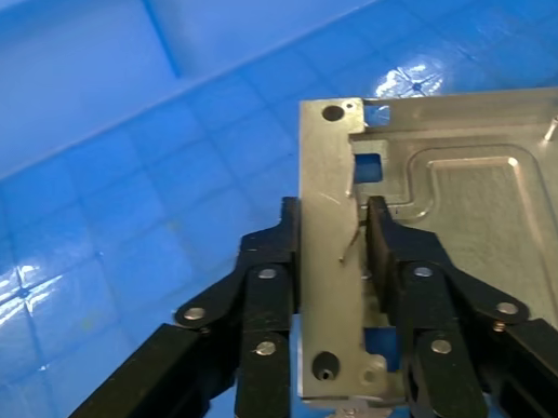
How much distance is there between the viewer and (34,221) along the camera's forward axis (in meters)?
0.30

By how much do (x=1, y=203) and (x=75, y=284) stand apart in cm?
9.3

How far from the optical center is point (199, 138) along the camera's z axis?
0.31 m

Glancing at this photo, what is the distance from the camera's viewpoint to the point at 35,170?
1.051 feet

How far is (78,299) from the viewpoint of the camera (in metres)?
0.26

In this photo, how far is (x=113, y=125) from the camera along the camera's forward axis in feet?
1.08

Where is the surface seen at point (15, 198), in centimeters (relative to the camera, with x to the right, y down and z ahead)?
(-16.9, -0.7, 31.1)

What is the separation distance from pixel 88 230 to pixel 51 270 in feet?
0.10

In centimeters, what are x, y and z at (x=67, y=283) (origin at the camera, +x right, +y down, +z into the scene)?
(-11.6, 4.1, 26.5)

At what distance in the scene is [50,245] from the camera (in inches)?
11.13

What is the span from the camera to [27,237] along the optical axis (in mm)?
290

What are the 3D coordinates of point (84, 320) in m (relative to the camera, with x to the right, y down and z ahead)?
(-0.101, 0.058, 0.251)

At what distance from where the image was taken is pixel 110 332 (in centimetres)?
24.5

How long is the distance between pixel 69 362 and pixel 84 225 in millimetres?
83

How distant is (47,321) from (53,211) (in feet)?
0.24

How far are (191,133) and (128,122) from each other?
2.06 inches

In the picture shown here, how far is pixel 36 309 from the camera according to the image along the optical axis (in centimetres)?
26.0

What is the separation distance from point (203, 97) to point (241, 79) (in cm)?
3.0
